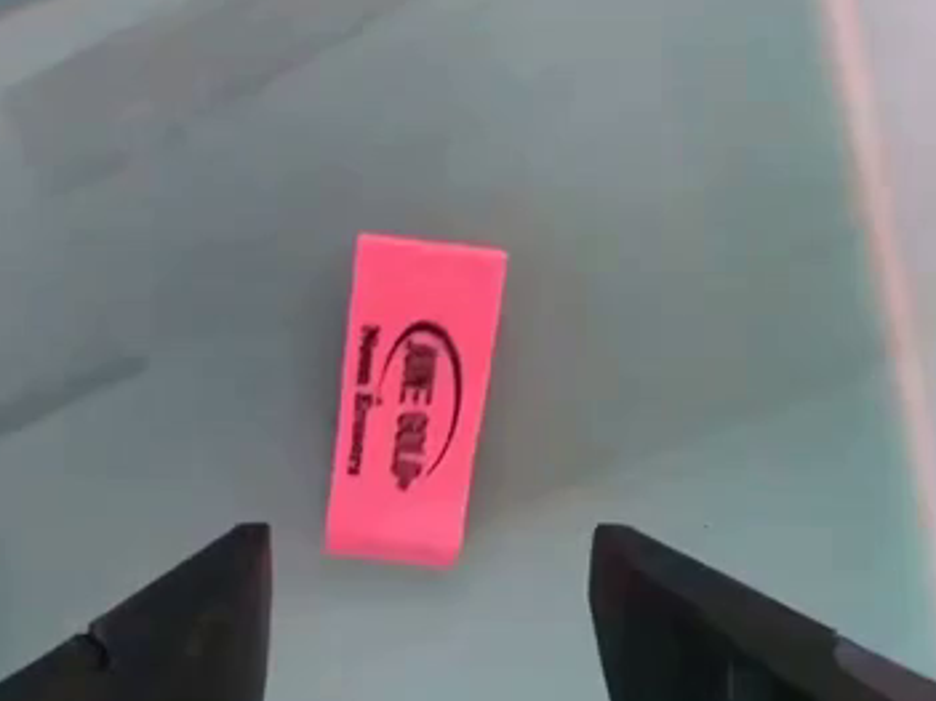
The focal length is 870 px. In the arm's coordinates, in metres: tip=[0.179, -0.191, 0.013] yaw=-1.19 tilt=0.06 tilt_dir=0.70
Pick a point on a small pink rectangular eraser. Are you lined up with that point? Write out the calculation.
Small pink rectangular eraser: at (417, 398)
Going straight down, the gripper lands at: (440, 516)
Gap right in the image: about -0.004 m
Gap up in the image: about 0.018 m
Image right, in the arm's axes = (cos(yaw), sin(yaw)) = (cos(-1.19), sin(-1.19)) = (0.372, -0.928)
Image up, in the arm's axes = (-sin(yaw), cos(yaw)) = (0.928, 0.372)
Move = gap right * image right + gap up * image up = -0.004 * (0.372, -0.928) + 0.018 * (0.928, 0.372) = (0.015, 0.010) m
New position = tip + move = (0.179, -0.191) + (0.015, 0.010) = (0.194, -0.181) m
Length of the move = sqrt(0.015^2 + 0.010^2) = 0.018 m
Lined up (within 0.02 m)? 0.018 < 0.02, so yes
